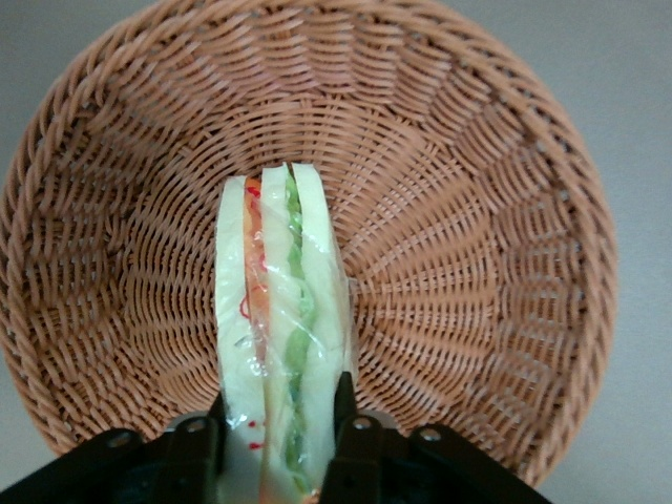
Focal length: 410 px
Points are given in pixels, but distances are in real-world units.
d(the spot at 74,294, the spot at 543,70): 278 millimeters
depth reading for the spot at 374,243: 224 millimeters
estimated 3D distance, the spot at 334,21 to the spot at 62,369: 219 millimeters
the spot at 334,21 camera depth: 175 millimeters
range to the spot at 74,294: 219 millimeters
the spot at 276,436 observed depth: 130 millimeters
